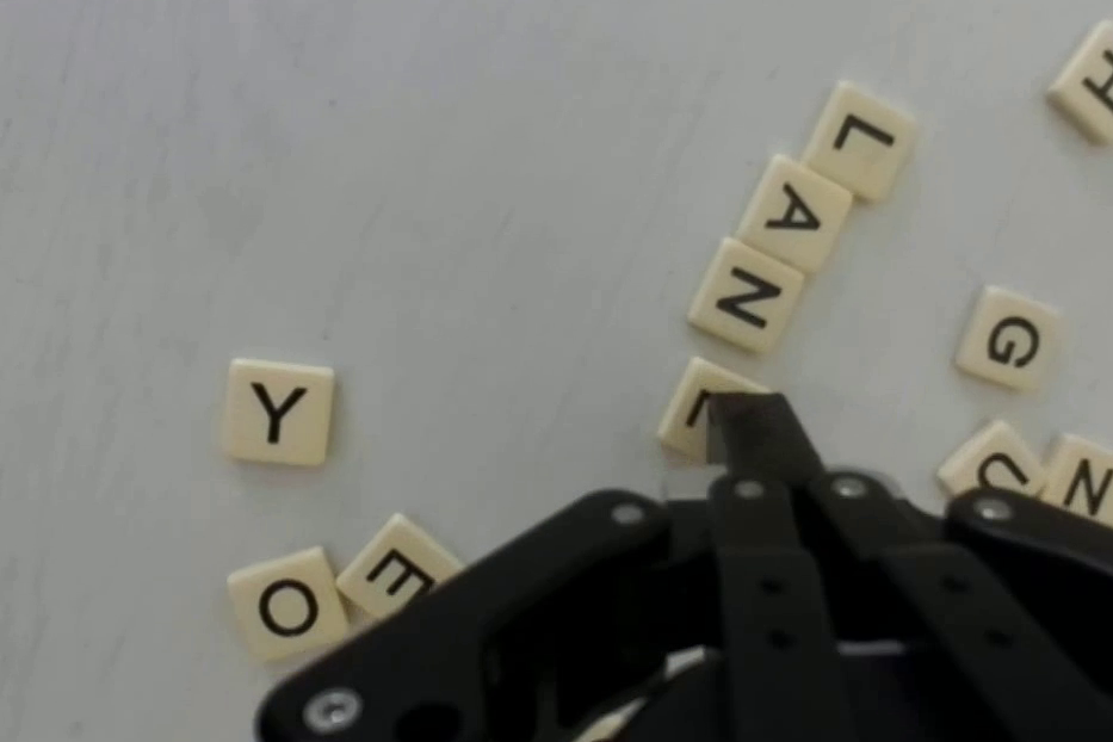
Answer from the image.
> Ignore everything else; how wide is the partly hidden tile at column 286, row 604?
1.9cm.
